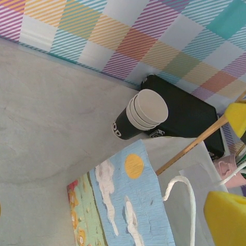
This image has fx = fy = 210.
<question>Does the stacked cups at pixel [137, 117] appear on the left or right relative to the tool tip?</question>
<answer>right</answer>
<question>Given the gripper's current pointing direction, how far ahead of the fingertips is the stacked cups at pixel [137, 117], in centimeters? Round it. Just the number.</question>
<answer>35</answer>
